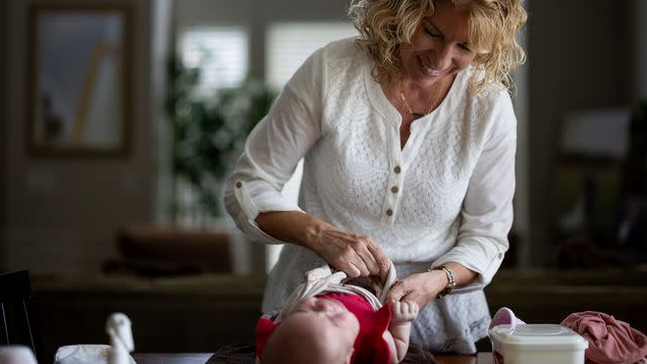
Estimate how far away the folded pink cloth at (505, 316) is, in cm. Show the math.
Edges: (490, 327), (525, 323)
Real span ~ 5.7 cm
Span in the image = sqrt((525 - 490)**2 + (327 - 323)**2) = 35 px
Focal length ~ 870 px
Distance = focal length * real span / span in the image = 870 * 5.7 / 35 = 141.7 cm
